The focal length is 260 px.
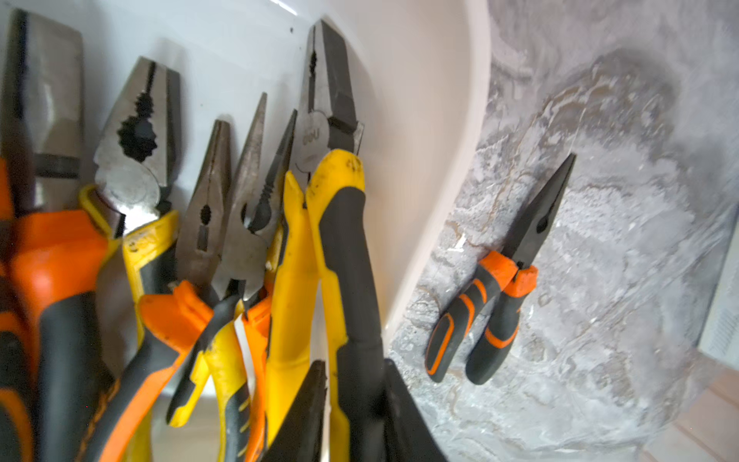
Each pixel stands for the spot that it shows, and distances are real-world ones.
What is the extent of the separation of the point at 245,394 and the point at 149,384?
37 mm

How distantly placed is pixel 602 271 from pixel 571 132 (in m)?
0.130

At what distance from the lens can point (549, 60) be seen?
14.0 centimetres

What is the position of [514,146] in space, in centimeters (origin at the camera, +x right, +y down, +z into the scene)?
(9.4, -4.5, 15.3)

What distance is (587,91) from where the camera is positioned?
0.153 m

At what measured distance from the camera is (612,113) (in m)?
0.163

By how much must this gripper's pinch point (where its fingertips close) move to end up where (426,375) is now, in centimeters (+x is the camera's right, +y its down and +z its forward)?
(5.6, 6.0, 11.3)

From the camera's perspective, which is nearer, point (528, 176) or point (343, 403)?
point (343, 403)

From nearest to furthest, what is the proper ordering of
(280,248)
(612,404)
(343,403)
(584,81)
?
(343,403) < (280,248) < (584,81) < (612,404)

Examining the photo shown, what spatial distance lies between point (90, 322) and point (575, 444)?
0.504 meters

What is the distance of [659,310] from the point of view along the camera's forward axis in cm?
26.7

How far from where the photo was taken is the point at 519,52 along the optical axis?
134 millimetres

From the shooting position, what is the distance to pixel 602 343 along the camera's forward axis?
0.260 m

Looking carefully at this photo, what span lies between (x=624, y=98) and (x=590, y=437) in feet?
1.311

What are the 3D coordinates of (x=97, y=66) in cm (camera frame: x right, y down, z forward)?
(-9.5, -5.6, 9.5)

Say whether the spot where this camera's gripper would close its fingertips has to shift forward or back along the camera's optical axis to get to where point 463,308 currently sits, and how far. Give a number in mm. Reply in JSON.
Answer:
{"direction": "forward", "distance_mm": 76}

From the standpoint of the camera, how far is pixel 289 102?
0.375 ft

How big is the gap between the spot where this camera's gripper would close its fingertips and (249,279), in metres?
0.054

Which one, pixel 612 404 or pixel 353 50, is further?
pixel 612 404

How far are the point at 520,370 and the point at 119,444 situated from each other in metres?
0.283

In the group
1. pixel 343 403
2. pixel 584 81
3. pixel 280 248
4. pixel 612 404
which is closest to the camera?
pixel 343 403

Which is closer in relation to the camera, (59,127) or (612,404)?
(59,127)

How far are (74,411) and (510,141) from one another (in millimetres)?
221

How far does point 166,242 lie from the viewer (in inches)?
4.09

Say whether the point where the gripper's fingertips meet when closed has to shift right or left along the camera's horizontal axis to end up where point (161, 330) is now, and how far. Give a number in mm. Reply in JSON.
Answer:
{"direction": "left", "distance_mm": 65}

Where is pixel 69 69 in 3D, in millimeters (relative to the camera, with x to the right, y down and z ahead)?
(-91, -47, 82)

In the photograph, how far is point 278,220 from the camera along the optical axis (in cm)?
10.4
